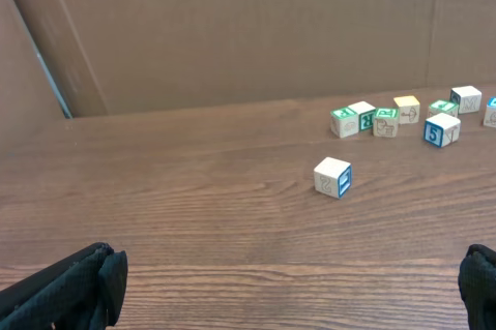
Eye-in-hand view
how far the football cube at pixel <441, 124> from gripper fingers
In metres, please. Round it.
0.38 m
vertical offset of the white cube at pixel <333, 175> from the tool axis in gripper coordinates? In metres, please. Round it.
0.11 m down
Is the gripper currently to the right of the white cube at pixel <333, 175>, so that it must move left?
no
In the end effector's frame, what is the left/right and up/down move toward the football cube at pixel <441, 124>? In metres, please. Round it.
0.20 m right, 0.09 m down
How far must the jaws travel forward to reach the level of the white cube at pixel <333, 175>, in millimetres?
233 mm
